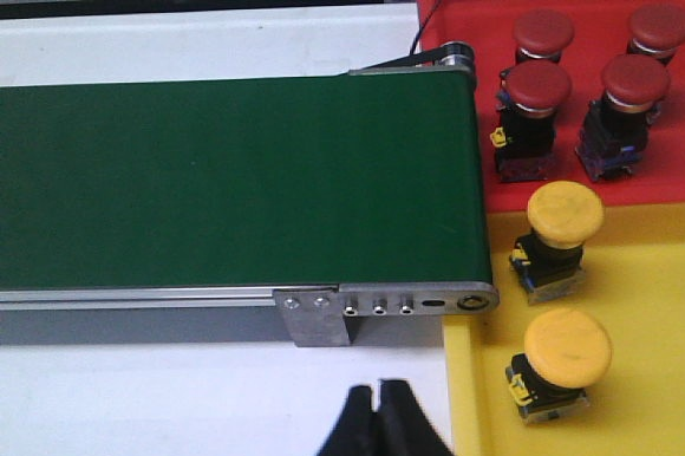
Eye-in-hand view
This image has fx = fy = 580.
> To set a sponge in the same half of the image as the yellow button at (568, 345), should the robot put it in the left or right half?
right
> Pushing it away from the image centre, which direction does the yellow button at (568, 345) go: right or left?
right
